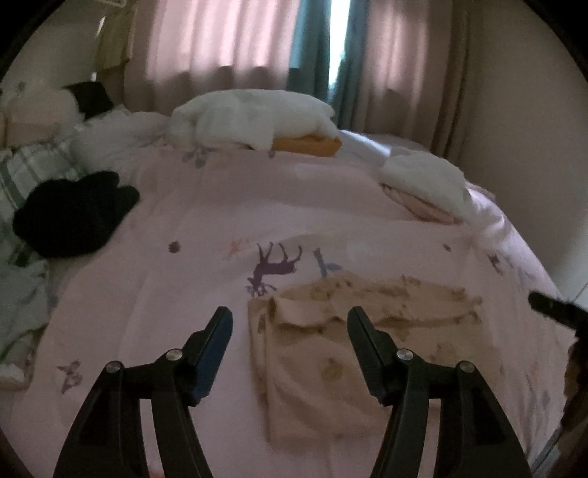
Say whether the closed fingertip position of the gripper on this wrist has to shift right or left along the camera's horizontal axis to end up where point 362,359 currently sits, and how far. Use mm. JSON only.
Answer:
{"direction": "right", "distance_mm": 29}

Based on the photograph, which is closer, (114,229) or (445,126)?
(114,229)

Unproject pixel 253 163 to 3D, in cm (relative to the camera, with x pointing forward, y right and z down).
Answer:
(53.9, -10.7, -22.4)

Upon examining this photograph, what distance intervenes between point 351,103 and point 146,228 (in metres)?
1.109

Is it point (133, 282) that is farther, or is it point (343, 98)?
point (343, 98)

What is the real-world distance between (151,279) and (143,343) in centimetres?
11.1

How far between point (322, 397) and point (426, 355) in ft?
0.502

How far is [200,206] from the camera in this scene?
1.544 ft

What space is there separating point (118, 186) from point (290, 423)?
0.651 meters

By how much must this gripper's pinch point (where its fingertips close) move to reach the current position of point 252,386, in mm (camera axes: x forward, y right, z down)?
(70, -44, 106)

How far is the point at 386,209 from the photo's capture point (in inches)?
20.41

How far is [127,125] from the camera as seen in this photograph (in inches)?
20.36

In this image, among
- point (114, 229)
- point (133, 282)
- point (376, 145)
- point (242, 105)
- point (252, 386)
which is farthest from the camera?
point (376, 145)

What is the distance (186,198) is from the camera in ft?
1.586

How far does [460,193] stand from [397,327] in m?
0.453

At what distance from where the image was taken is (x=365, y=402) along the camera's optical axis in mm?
191

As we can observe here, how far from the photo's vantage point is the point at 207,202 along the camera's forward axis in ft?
1.590

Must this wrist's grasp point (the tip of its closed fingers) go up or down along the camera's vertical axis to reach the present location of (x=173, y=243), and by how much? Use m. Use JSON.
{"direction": "up", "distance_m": 0.048}

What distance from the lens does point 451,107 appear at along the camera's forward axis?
890mm

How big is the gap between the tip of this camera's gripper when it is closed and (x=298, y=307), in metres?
0.162

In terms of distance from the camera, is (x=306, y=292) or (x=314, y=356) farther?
(x=306, y=292)

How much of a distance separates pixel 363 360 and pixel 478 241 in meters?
0.663

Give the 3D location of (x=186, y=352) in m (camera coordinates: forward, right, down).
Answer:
(0.073, -0.042, 0.039)

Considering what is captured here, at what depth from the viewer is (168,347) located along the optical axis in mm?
217

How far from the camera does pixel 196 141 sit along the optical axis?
49.8 cm

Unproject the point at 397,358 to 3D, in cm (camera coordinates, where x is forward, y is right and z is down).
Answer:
(6.8, 3.7, 3.8)

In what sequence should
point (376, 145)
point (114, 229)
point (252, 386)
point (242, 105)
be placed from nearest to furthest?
point (252, 386) → point (114, 229) → point (242, 105) → point (376, 145)
